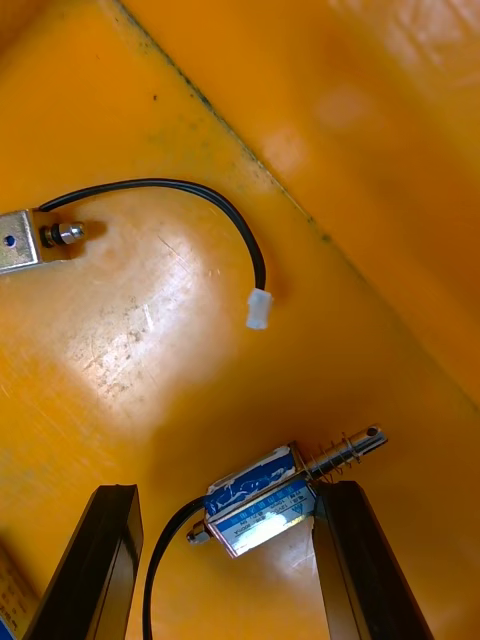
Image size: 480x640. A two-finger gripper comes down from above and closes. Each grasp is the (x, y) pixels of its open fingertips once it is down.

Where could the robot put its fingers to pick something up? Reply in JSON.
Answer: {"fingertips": [[245, 426], [305, 529]]}

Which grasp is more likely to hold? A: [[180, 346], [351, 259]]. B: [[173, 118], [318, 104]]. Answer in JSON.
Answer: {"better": "A", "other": "misses"}

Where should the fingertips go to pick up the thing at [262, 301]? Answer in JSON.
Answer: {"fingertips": [[198, 321], [317, 251]]}

